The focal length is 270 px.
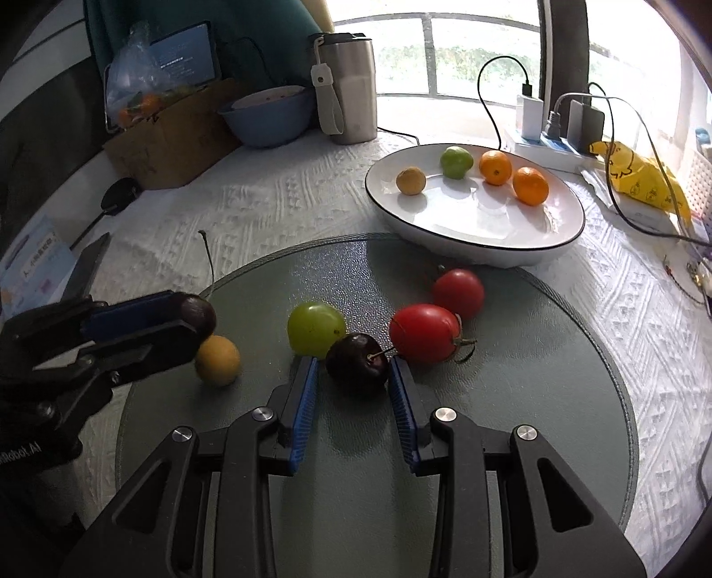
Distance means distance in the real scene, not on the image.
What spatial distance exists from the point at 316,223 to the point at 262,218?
60 millimetres

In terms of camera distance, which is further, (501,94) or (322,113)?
(501,94)

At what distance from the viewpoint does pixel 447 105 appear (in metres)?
1.342

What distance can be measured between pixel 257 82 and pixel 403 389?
1.896 feet

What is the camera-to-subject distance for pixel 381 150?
0.314 m

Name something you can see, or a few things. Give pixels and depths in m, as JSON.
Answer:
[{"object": "small yellow fruit", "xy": [217, 359], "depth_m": 0.125}, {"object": "green grape", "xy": [315, 328], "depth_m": 0.128}, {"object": "grey round mat", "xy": [511, 399], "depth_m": 0.108}, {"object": "white textured tablecloth", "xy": [267, 196], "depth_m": 0.272}, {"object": "white plate", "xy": [476, 222], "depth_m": 0.188}]

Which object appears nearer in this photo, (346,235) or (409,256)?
(409,256)

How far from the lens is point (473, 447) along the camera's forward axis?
0.204ft

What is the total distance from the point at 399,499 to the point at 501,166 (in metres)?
0.257

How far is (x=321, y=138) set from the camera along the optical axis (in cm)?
37.3

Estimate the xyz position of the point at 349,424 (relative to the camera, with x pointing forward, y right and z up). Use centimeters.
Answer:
(11.5, -0.1, -6.2)

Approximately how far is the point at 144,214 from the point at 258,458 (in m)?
0.420

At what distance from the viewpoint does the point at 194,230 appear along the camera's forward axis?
25.5cm

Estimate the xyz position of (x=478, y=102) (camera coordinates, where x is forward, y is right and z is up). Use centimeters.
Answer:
(129.3, 79.8, 119.0)

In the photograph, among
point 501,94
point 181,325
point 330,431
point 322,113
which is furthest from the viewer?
point 501,94

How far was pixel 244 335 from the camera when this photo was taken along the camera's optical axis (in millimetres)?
159

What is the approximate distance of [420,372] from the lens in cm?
12.7

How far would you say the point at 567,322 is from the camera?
12.6 centimetres
